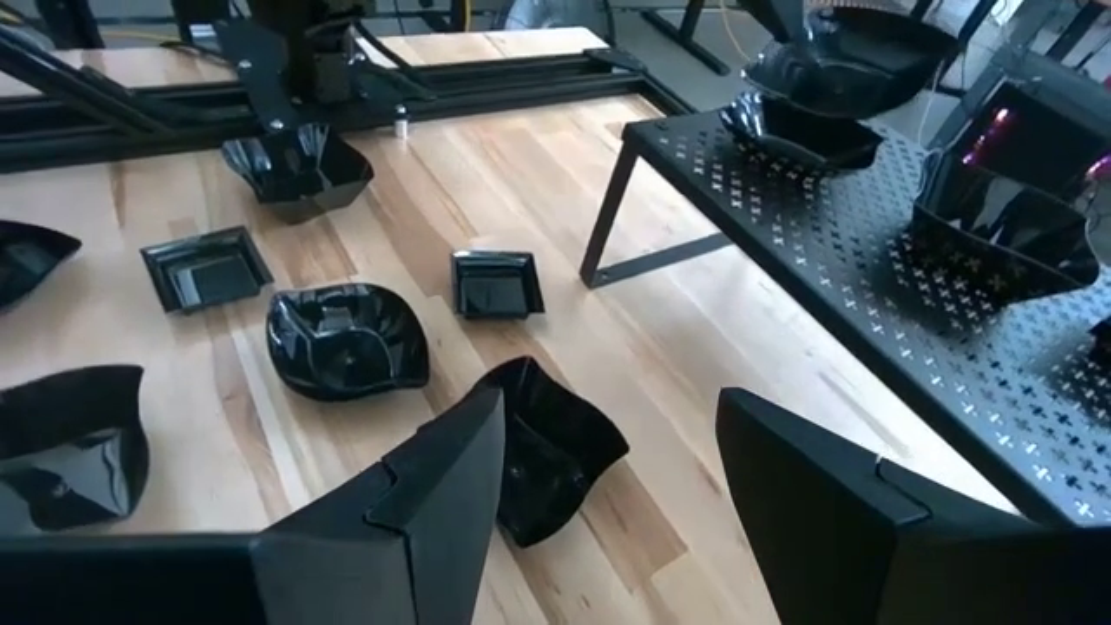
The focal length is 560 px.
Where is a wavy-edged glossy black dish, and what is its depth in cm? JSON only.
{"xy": [344, 335], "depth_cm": 35.0}
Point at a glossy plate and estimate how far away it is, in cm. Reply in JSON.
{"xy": [37, 245], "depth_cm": 34.1}
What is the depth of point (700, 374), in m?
0.401
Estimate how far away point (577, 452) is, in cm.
32.3
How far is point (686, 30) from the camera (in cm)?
305.3
